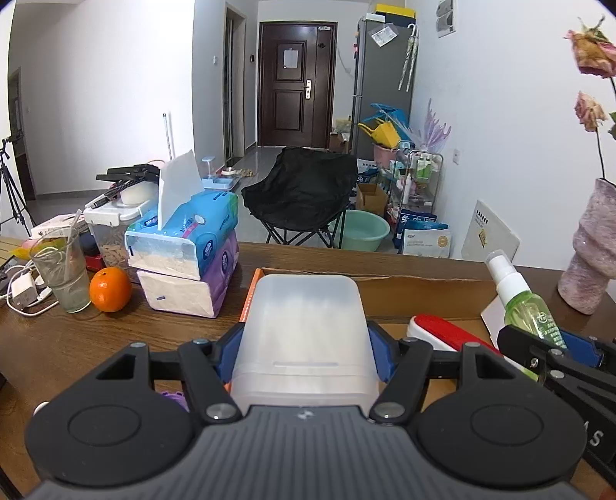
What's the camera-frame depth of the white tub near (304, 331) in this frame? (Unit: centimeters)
11.5 cm, roughly.
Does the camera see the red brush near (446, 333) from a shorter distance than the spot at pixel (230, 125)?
Yep
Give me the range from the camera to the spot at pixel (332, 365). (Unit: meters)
The camera is 0.100 m from the spot at pixel (332, 365).
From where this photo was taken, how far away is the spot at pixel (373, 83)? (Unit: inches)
That's 93.2 in.
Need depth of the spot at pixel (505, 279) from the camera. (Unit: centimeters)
That's 15.8 cm.
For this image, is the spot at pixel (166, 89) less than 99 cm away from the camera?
Nope
